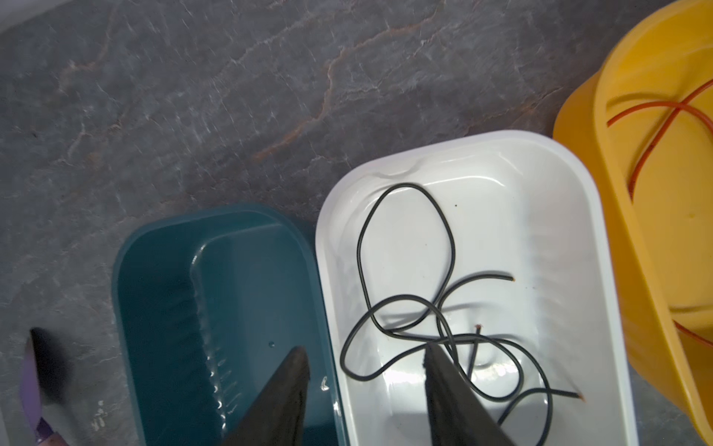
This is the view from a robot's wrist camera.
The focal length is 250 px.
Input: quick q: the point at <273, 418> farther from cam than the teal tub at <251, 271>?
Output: Nope.
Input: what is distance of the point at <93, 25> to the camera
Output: 26.0cm.
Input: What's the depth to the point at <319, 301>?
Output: 16.5cm.
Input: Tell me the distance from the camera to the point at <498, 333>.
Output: 20.7cm.
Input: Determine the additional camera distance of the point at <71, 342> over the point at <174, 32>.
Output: 4.2cm.
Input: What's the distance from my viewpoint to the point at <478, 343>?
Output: 20.9cm.
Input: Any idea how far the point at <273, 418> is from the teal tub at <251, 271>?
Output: 19.5cm.
